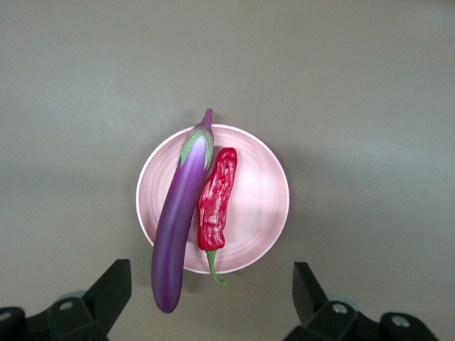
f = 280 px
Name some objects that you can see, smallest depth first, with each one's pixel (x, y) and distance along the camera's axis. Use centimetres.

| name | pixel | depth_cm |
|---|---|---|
| purple eggplant | [195, 154] | 31.8 |
| red chili pepper | [215, 196] | 34.0 |
| pink plate | [259, 203] | 38.1 |

